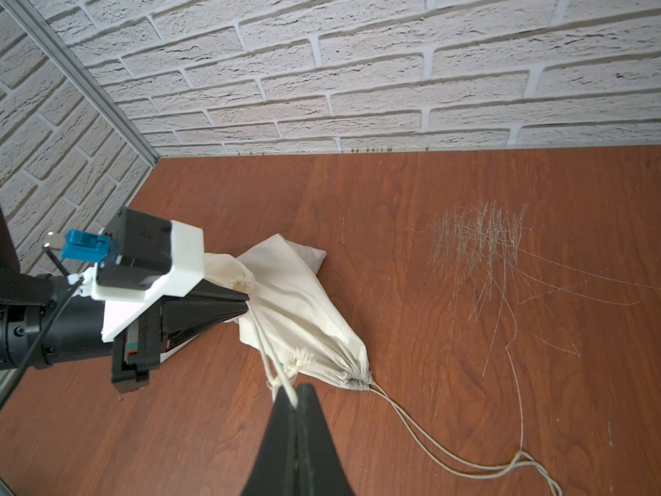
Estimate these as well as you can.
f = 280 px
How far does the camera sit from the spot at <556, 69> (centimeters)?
43.3 cm.

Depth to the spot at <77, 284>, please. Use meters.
0.162 m.

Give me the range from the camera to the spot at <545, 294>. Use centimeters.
38.9 cm.

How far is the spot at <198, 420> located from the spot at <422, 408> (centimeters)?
30.8 cm.

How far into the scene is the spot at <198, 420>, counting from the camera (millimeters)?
390 mm.

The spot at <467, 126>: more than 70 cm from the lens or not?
No.

